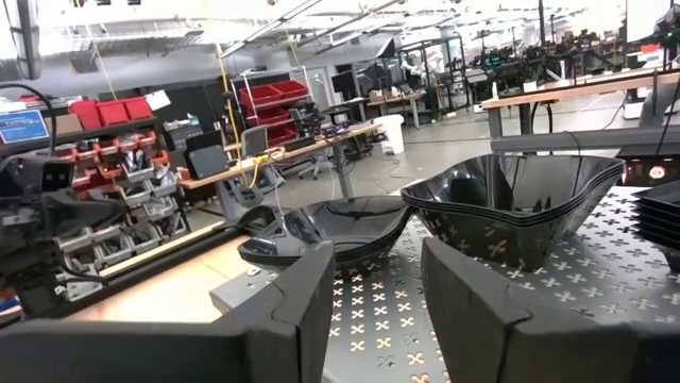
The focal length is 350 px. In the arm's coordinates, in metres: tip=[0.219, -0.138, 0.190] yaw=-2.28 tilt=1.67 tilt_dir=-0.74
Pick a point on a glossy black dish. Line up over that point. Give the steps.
Glossy black dish: at (362, 222)
Spot straight below the gripper: (403, 374)
Offset right in the image ≈ -0.003 m
Offset up in the image ≈ 0.088 m
Image right, in the arm's axes = (cos(yaw), sin(yaw)) = (cos(-2.28), sin(-2.28)) = (-0.651, -0.759)
Image up, in the arm's axes = (-sin(yaw), cos(yaw)) = (0.759, -0.651)
Move = offset right × image right + offset up × image up = -0.003 × (-0.651, -0.759) + 0.088 × (0.759, -0.651) = (0.069, -0.055) m
New position = tip + move = (0.219, -0.138) + (0.069, -0.055) = (0.288, -0.193) m
Length of the move = √(0.069² + (-0.055)²) = 0.088 m
Lined up to begin with (within 0.02 m)? 0.088 ≥ 0.02, so no
